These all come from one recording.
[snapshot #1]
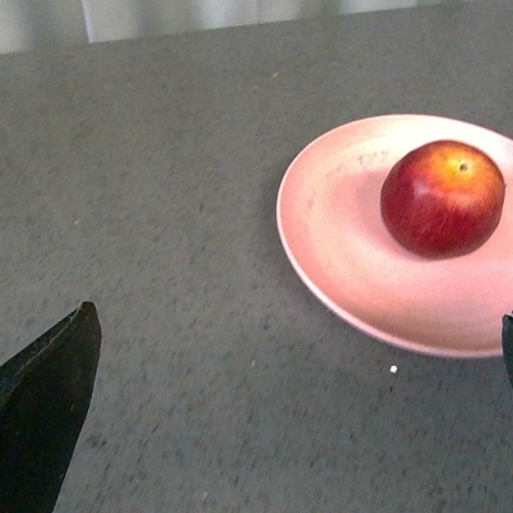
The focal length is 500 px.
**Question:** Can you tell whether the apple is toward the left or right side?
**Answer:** right

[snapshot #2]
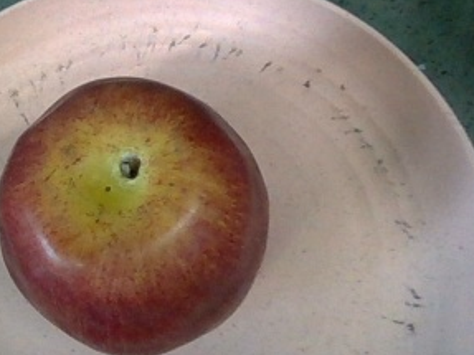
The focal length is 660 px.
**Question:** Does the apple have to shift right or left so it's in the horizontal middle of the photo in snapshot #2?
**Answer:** right

